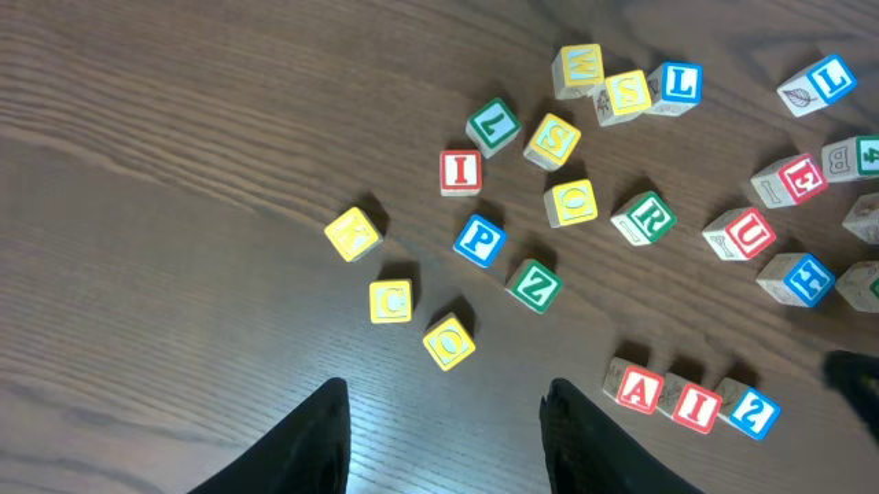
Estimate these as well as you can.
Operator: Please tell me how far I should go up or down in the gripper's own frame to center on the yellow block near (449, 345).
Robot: The TCP, moving up or down in gripper coordinates to center on the yellow block near (449, 345), needs to go 13.7 centimetres down.
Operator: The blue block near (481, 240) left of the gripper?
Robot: no
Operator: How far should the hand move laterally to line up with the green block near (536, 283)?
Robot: To line the gripper up with the green block near (536, 283), it needs to move 6.9 centimetres to the right.
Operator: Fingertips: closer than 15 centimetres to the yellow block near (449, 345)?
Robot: no
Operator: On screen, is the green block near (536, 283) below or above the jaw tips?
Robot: The green block near (536, 283) appears above the jaw tips in the frame.
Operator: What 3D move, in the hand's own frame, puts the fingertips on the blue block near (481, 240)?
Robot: The TCP reaches the blue block near (481, 240) after a tool-frame translation of 2.9 centimetres to the right, 6.9 centimetres down and 22.8 centimetres forward.
